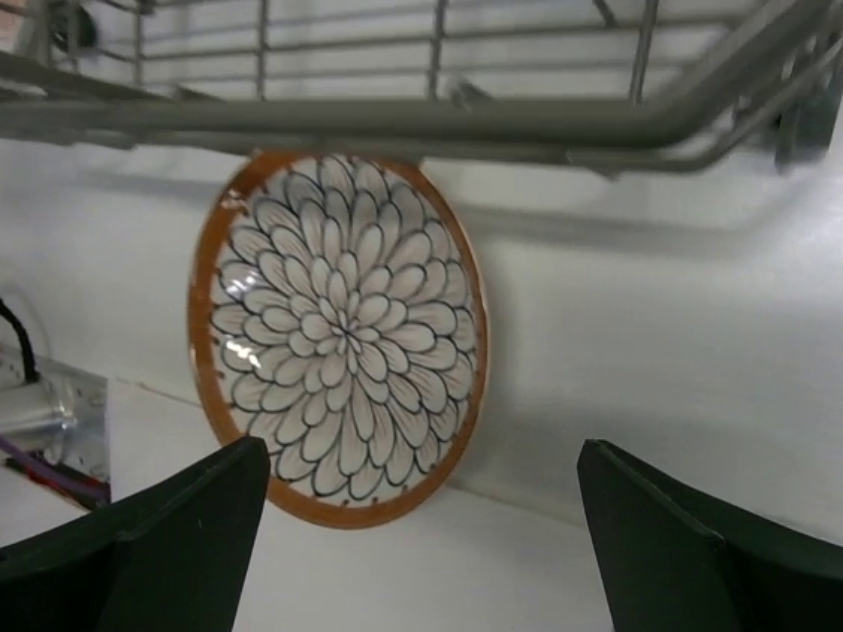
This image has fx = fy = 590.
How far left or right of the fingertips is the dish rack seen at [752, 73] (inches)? 2.6 in to the right.
